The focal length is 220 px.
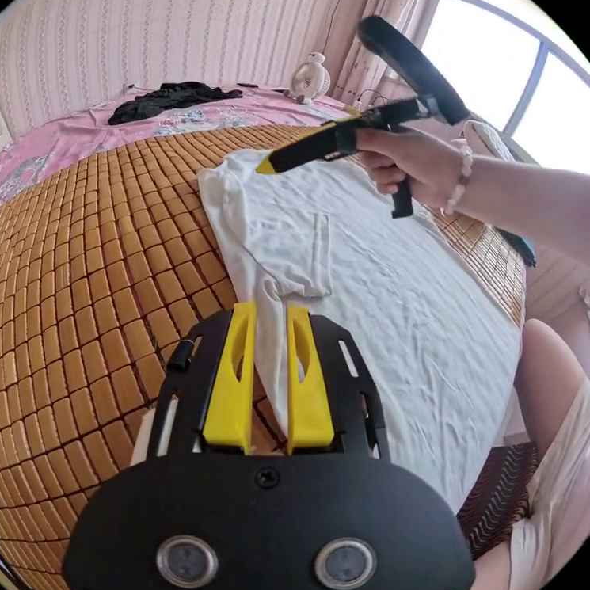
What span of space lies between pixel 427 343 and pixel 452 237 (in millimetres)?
388

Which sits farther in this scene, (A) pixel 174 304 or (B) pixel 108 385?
(A) pixel 174 304

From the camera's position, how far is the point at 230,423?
0.061 meters

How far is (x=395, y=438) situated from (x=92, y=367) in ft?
1.062

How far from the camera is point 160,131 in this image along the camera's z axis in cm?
50.1

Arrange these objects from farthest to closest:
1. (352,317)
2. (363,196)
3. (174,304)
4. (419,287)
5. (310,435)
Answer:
(363,196) → (419,287) → (352,317) → (174,304) → (310,435)

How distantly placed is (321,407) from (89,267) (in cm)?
32.1

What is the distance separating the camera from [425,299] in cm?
32.3

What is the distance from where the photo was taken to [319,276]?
0.952 feet

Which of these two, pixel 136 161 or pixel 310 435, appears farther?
pixel 136 161

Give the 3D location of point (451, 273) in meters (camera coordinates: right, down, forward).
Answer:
(0.316, -0.045, 0.390)

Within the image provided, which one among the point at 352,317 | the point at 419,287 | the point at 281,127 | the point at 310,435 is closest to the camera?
the point at 310,435

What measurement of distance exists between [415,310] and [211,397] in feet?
1.029

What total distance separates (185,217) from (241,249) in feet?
0.361

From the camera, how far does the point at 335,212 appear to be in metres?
0.392

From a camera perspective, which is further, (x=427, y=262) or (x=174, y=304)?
(x=427, y=262)

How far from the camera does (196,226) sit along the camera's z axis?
291 millimetres

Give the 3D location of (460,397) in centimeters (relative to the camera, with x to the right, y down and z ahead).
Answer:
(23.3, 13.7, 24.1)

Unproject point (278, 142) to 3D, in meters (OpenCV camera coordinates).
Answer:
(-0.041, -0.443, 0.559)

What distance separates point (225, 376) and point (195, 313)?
17.1 centimetres

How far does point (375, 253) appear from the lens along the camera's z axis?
0.351 m

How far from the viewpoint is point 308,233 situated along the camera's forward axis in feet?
1.107

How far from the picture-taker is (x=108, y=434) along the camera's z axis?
13.0 cm
